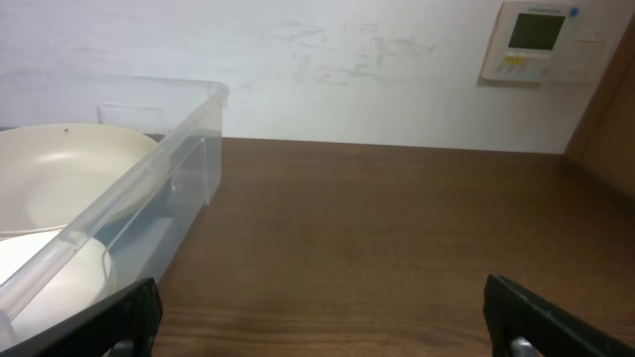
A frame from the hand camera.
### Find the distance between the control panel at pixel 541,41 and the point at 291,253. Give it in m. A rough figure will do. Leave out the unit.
0.55

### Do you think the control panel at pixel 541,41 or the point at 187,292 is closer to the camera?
point at 187,292

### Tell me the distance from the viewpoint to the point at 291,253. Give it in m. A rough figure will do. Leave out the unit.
0.35

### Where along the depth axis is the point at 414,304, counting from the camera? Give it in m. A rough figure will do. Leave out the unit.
0.30

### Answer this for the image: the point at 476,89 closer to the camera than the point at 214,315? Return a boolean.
False

